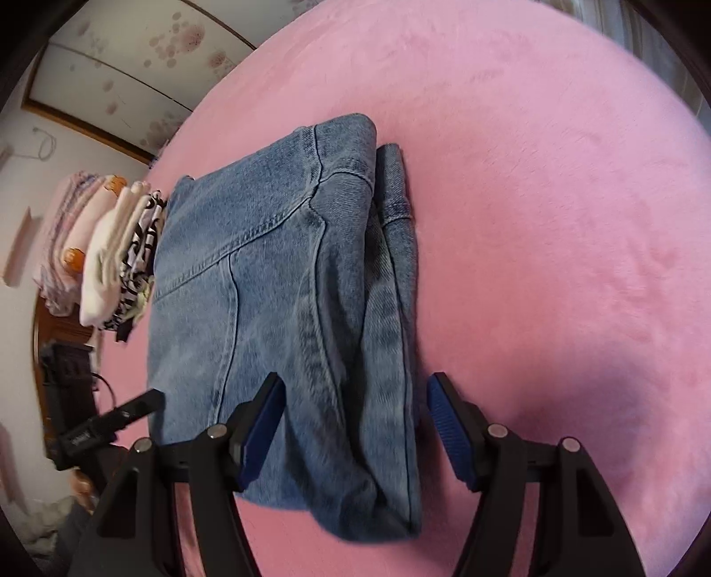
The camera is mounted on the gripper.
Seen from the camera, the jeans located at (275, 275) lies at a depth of 157 millimetres.
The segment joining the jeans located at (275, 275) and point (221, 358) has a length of 72 millimetres.
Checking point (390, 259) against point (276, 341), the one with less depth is point (390, 259).
